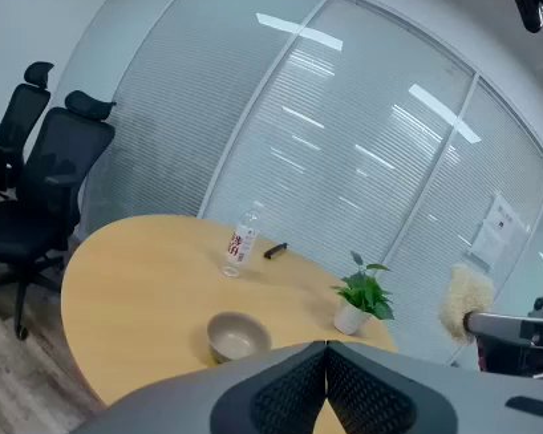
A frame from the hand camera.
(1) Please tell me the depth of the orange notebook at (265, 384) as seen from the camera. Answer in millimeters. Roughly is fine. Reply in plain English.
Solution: I don't see any orange notebook in this image.
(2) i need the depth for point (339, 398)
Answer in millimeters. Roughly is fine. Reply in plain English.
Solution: The scene depth at point (339, 398) is 75 millimeters.
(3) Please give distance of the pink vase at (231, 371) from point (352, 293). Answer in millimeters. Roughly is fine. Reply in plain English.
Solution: The camera can't see the pink vase from here.
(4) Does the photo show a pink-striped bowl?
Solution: nope
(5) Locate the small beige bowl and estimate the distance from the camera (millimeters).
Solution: (236, 335), 348 millimeters
